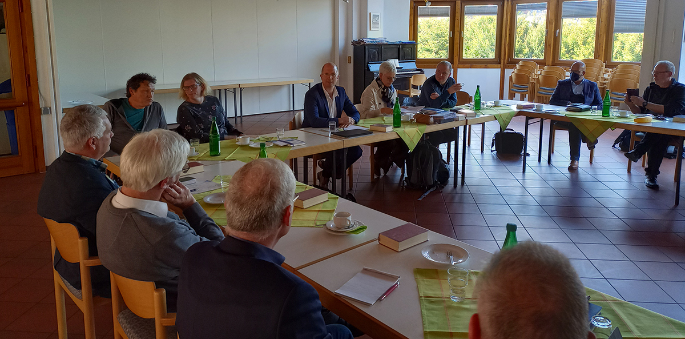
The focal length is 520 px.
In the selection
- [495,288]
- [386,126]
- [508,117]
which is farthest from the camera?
[508,117]

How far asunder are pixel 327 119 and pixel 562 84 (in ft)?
11.4

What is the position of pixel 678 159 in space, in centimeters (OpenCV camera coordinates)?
(327, -9, 507)

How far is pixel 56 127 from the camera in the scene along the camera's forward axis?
5988mm

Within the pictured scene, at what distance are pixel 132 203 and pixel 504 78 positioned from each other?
1126 cm

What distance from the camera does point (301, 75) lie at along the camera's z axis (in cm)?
1092

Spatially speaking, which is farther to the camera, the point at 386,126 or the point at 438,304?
the point at 386,126

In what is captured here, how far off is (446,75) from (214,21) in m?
5.11

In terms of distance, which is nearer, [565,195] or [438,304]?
[438,304]

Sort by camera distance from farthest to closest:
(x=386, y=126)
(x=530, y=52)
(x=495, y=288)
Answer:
1. (x=530, y=52)
2. (x=386, y=126)
3. (x=495, y=288)

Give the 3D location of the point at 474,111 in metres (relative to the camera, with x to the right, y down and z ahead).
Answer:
(1.43, -0.62, 5.64)

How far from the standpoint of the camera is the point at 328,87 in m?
5.32

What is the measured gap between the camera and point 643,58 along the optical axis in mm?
8016

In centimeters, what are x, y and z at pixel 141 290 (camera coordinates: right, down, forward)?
(-68, 41, 177)

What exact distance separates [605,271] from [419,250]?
6.61 feet

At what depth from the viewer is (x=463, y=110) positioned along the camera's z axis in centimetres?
572

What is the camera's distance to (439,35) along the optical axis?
12.0 meters

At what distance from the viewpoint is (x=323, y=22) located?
10.9 m

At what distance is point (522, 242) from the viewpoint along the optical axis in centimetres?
104

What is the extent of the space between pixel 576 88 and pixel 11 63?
6616 millimetres

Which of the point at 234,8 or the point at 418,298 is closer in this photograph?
the point at 418,298

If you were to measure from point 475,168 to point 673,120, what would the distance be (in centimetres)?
211

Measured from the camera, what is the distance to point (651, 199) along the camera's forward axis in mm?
5043
